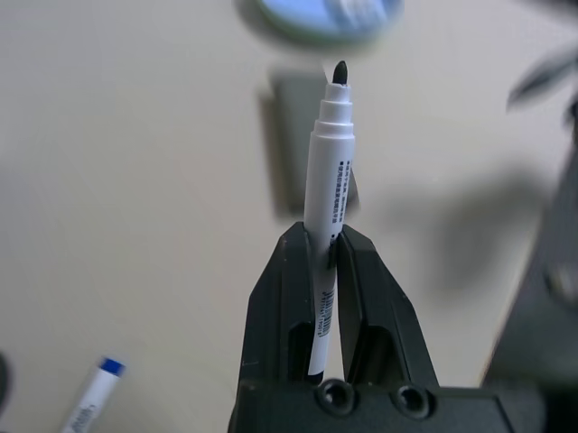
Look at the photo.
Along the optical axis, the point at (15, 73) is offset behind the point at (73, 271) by 8 centimetres.
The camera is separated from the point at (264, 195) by 32 centimetres.
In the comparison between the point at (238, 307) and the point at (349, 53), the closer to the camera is the point at (238, 307).
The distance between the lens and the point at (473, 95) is 44 centimetres.
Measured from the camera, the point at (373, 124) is 39 centimetres away.
